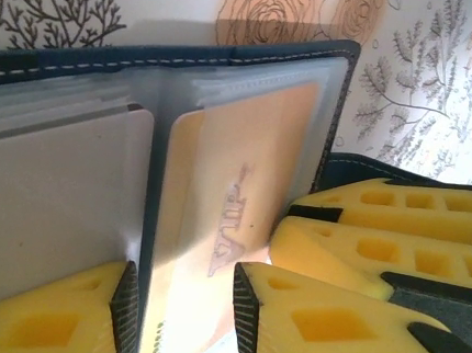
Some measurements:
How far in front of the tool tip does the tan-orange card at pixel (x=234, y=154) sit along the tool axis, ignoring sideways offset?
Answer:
1.7 centimetres along the approach axis.
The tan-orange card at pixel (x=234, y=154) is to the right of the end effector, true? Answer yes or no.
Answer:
Yes.
